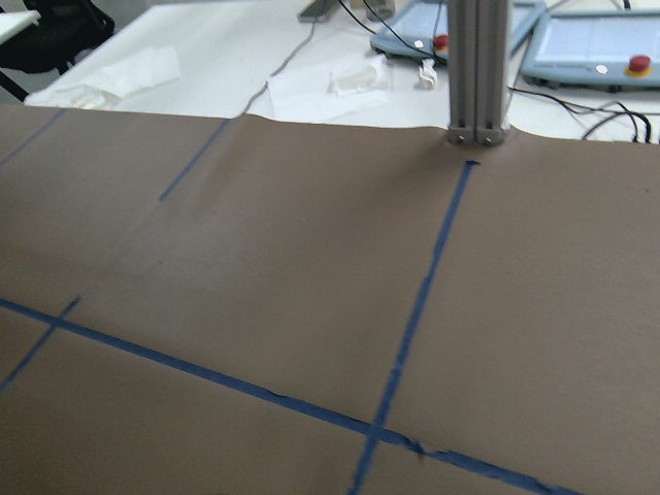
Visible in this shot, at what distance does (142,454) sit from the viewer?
42.7cm

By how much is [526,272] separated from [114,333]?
0.439 metres

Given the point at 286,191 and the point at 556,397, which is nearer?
the point at 556,397

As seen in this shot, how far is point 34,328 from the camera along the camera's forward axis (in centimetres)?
56.3

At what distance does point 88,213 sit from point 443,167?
0.504 m

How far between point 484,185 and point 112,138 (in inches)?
24.65

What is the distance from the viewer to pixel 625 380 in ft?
1.236

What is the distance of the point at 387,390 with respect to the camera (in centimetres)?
41.5

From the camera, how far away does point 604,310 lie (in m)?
0.418

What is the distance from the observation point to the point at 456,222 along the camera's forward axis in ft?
1.714

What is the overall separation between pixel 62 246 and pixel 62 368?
0.209 m

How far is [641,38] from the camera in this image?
78.9 centimetres

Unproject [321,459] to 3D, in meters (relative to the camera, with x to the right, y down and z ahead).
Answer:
(-0.008, 0.174, 0.389)

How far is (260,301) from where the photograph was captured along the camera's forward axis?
0.512m

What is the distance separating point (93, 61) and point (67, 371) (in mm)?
1155

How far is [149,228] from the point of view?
63.7cm

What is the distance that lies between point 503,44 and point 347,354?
35.0 cm

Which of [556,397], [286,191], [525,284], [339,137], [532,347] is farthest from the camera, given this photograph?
[339,137]

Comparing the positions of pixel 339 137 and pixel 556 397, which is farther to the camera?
pixel 339 137

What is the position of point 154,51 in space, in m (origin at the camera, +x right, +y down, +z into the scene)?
(-0.481, -0.529, 1.294)

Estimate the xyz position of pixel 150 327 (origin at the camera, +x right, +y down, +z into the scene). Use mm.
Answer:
(-199, 90, 523)

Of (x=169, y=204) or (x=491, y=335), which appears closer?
(x=491, y=335)

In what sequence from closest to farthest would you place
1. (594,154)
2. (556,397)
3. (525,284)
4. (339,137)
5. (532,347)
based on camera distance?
(556,397) < (532,347) < (525,284) < (594,154) < (339,137)
